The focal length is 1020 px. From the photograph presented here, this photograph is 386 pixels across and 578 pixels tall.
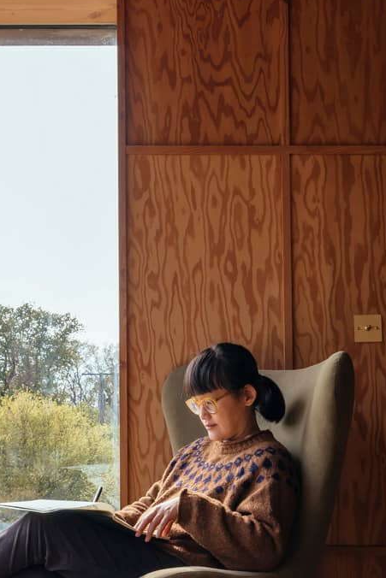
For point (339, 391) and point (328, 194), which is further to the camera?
point (328, 194)

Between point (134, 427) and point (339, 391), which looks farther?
point (134, 427)

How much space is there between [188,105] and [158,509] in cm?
153

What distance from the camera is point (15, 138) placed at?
385 cm

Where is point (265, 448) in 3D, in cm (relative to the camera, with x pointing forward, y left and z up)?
(286, -20, -44)

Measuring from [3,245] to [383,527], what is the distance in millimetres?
1701

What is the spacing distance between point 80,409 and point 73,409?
26mm

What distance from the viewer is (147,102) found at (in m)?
3.59

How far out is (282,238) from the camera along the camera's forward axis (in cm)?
358

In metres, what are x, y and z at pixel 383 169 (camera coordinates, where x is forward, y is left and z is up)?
(3.62, -0.67, 0.42)

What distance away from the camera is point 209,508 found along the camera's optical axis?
2.68 metres

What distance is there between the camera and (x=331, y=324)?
11.8 ft

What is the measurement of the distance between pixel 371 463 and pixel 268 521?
947 millimetres

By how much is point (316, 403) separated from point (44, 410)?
1271 mm

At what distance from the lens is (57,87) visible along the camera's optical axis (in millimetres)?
3874

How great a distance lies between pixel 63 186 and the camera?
12.7ft

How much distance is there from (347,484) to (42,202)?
1519mm

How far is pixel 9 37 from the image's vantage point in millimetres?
3875

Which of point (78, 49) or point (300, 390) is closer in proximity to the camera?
point (300, 390)

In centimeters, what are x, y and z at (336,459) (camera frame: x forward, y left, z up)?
(282, -39, -46)

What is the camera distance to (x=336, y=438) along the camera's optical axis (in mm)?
2822
